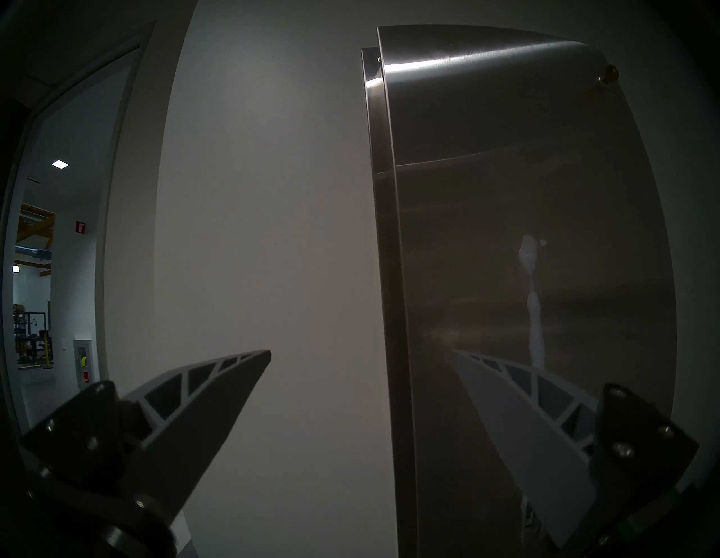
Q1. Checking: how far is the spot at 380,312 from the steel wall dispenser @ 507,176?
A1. 180 millimeters

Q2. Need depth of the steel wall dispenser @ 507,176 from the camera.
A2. 242 millimeters

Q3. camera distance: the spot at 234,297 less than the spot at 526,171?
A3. nope

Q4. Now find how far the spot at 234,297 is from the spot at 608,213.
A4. 406 millimeters

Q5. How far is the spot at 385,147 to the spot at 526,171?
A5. 137 millimeters

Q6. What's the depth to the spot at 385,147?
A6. 266 millimeters

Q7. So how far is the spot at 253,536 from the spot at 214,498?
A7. 70 millimeters

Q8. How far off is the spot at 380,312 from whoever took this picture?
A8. 283 millimeters

